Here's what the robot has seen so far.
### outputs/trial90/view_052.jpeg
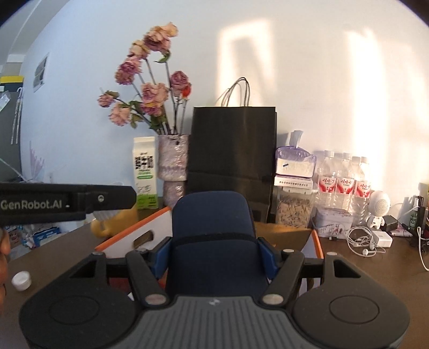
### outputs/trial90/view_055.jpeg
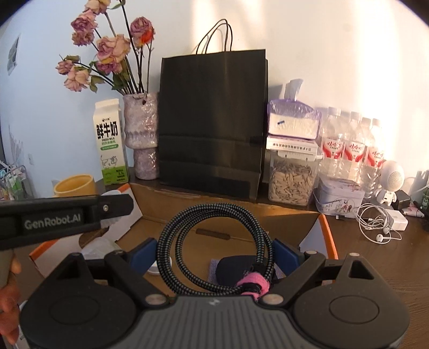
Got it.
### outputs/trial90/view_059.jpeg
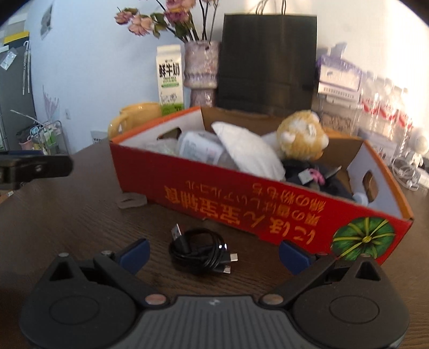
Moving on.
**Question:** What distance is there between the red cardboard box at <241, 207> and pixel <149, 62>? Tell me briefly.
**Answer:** About 799 millimeters apart.

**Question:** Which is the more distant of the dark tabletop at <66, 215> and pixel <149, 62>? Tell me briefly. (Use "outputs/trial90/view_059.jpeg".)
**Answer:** I think pixel <149, 62>.

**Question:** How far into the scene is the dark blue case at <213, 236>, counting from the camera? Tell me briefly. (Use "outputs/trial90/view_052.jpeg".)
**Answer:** Estimated at 123 millimeters.

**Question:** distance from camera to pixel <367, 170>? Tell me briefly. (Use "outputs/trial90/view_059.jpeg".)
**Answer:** It's roughly 224 millimeters from the lens.

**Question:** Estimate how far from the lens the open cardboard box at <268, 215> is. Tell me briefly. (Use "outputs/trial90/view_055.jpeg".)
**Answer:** Around 285 millimeters.

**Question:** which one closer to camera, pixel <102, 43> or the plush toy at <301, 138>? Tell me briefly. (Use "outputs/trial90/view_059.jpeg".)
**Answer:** It's the plush toy at <301, 138>.

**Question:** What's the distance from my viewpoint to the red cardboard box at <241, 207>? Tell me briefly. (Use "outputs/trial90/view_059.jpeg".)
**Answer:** 172 millimeters, roughly.

